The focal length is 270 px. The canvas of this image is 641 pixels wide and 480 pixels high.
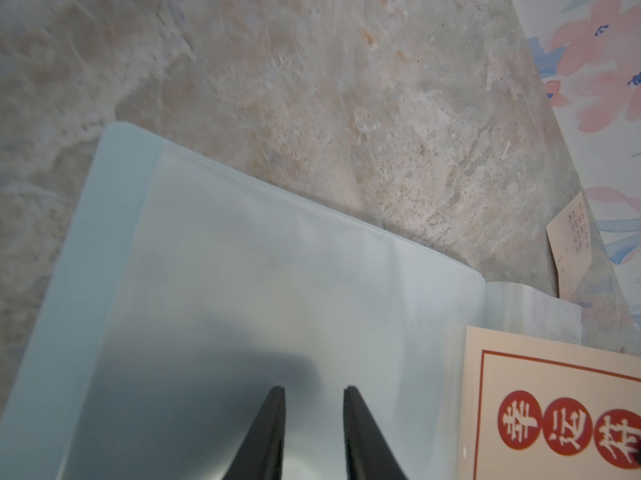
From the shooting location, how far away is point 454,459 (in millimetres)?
154

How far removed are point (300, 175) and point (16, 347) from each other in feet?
0.319

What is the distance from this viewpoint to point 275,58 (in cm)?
11.0

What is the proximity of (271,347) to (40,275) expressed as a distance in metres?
0.070

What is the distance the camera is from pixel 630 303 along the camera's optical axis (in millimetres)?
541

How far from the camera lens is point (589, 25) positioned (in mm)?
275

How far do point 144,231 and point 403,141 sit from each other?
13.4 centimetres

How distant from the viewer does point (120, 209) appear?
78 millimetres

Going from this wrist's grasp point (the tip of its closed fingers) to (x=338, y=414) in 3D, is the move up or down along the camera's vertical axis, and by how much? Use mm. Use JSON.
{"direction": "down", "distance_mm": 19}

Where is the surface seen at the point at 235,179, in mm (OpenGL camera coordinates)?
(-31, 21, -98)

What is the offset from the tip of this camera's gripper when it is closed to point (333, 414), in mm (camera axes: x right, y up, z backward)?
(8, -18, -20)

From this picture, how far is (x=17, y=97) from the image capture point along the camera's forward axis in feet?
0.220

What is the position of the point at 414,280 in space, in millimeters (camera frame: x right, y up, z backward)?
(51, -21, -148)

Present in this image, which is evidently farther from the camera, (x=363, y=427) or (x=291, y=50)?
(x=291, y=50)

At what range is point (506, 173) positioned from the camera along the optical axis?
0.757 feet

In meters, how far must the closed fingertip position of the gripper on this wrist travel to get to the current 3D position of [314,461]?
0.036

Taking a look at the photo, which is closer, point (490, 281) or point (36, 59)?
point (36, 59)

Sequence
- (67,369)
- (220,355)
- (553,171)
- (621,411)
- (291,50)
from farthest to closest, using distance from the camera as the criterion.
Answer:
(553,171)
(621,411)
(291,50)
(220,355)
(67,369)

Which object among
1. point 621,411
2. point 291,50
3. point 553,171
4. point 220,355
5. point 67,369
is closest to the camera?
point 67,369

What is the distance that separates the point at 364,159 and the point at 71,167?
0.112m

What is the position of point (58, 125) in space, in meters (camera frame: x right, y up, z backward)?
(-0.071, 0.029, -0.071)

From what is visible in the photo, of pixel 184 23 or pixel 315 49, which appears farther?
pixel 315 49

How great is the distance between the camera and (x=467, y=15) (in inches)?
8.07

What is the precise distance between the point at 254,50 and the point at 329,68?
1.44 inches

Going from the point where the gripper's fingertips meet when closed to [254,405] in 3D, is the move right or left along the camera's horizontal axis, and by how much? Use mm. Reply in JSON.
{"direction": "left", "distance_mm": 22}

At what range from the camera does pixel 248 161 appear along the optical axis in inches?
3.99
